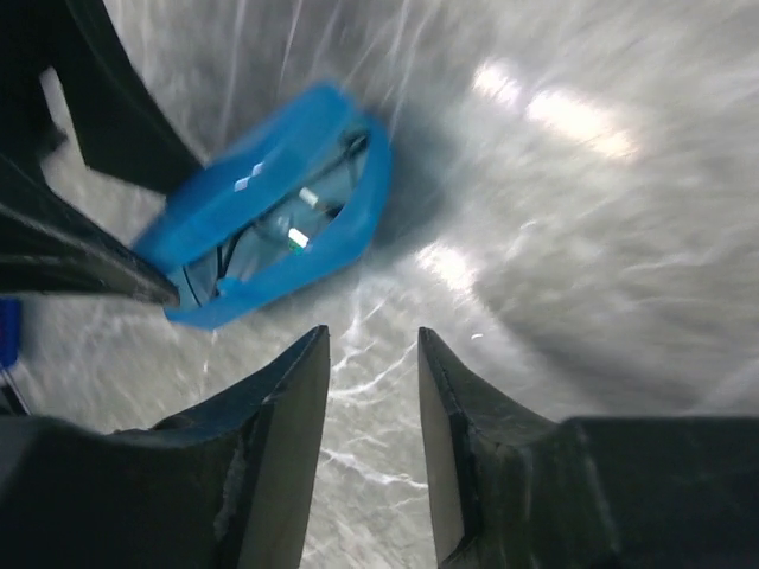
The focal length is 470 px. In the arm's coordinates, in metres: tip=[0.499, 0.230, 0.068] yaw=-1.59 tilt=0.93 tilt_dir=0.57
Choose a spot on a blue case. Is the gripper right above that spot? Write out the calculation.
Blue case: pixel (282, 212)
Spot straight below the gripper: (445, 314)
Gap right in the image ≈ -0.045 m
Gap up in the image ≈ 0.041 m
Image right, in the arm's axes = (cos(yaw), sin(yaw)) = (cos(-1.59), sin(-1.59)) = (-0.019, -1.000)
Image up, in the arm's axes = (-sin(yaw), cos(yaw)) = (1.000, -0.019)
Move = gap right * image right + gap up * image up = -0.045 * (-0.019, -1.000) + 0.041 * (1.000, -0.019) = (0.042, 0.044) m
Goal = tip + move = (0.499, 0.230) + (0.042, 0.044) = (0.541, 0.274) m
Distance to move = sqrt(0.042^2 + 0.044^2) = 0.061 m
Lined up (within 0.02 m)? 0.061 >= 0.02, so no
